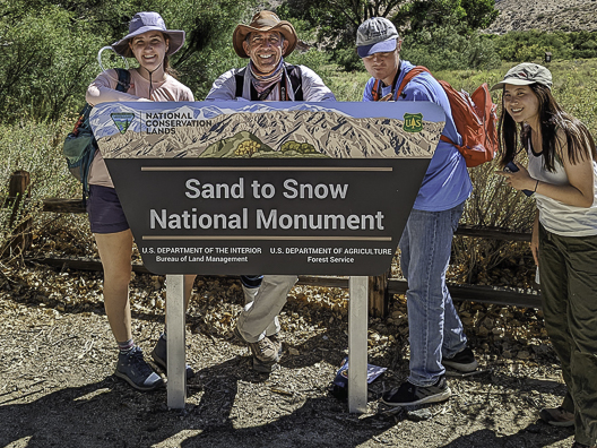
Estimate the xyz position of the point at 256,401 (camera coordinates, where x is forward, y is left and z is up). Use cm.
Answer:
(357, 24, -102)

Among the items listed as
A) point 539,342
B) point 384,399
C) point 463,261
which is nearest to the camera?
point 384,399

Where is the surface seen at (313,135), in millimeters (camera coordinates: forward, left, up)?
(2866, -74, 422)

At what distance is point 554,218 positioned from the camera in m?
2.74

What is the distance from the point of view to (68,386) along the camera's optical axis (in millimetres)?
3752

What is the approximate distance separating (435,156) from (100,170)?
69.4 inches

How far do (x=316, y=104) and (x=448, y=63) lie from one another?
89.2 ft

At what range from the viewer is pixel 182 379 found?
11.3 feet

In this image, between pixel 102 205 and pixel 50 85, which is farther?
pixel 50 85

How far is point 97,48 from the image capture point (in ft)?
35.9

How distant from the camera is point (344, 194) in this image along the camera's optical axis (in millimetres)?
2957

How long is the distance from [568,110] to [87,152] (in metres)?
5.83

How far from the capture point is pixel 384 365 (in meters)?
3.94

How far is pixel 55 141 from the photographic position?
20.9 ft

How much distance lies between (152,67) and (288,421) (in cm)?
205

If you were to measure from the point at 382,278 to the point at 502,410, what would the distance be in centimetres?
127

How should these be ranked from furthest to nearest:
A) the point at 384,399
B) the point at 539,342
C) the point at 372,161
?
the point at 539,342 > the point at 384,399 > the point at 372,161

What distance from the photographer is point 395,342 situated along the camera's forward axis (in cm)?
420

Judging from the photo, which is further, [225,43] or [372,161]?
[225,43]

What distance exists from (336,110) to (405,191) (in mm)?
520

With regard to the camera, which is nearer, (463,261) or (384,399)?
(384,399)

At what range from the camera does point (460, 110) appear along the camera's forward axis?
313cm

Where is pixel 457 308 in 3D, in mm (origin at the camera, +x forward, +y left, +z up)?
(4528, -1204, -638)
